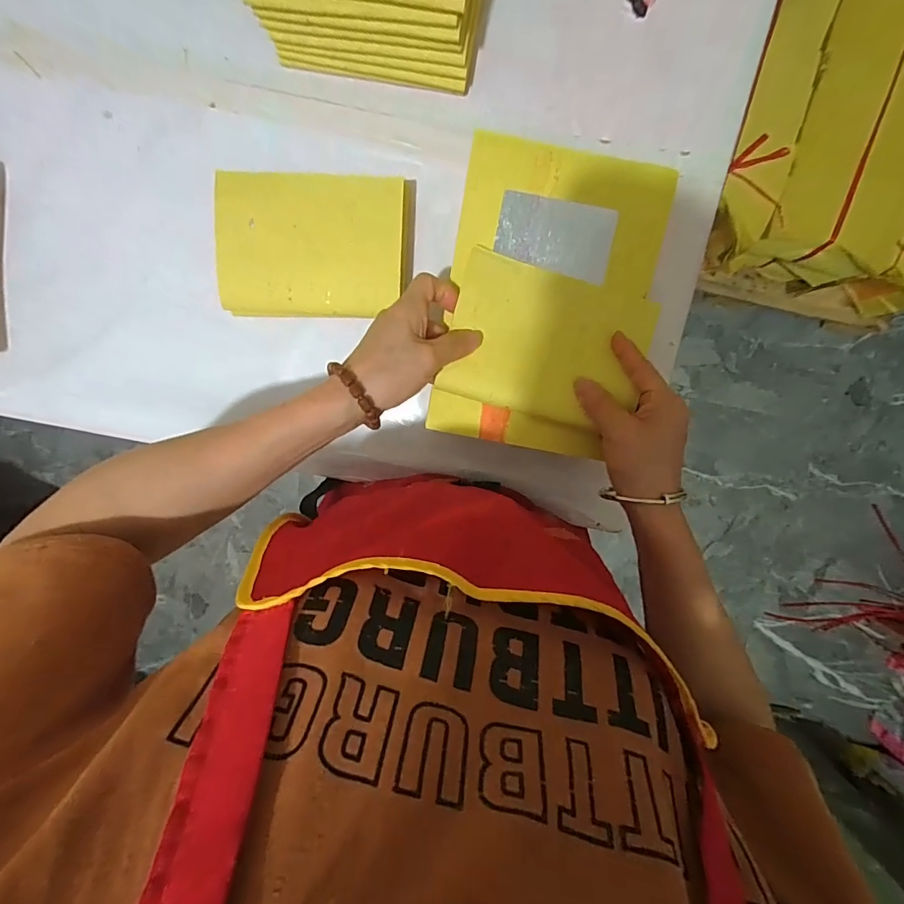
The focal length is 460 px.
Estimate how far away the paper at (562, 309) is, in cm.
35.4
